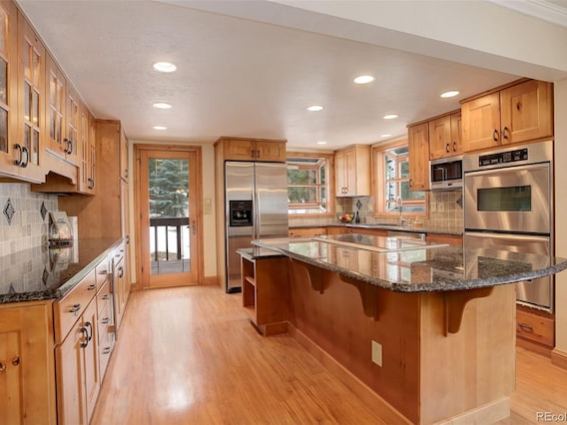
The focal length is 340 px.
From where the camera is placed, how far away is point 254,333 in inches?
128

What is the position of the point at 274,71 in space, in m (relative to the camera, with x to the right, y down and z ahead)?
(-0.07, -1.09, 2.62)

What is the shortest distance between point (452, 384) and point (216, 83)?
2.67m

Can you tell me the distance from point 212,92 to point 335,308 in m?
2.14

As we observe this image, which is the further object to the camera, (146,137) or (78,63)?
(146,137)

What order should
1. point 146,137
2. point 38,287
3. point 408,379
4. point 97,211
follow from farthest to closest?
point 146,137 → point 97,211 → point 408,379 → point 38,287

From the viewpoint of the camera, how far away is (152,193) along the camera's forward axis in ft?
17.2

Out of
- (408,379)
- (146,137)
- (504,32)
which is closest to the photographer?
(408,379)

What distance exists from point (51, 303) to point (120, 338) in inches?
86.6

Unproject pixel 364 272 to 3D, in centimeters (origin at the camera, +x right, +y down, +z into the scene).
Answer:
(35, 26, 145)

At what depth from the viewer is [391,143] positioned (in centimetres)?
531

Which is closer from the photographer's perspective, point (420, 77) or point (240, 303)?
point (420, 77)

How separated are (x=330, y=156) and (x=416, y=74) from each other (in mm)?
3594

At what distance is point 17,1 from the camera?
1.67 m

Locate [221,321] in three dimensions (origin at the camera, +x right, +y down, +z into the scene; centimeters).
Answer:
(-67, 117, 363)

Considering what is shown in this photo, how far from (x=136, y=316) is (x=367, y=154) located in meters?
4.24

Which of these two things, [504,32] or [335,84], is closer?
[504,32]

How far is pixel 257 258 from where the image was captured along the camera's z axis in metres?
3.11

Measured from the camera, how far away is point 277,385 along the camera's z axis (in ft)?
7.55

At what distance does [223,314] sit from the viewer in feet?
12.7

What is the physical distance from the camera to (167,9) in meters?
1.77

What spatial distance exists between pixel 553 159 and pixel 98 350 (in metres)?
3.47

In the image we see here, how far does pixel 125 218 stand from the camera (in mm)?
4339
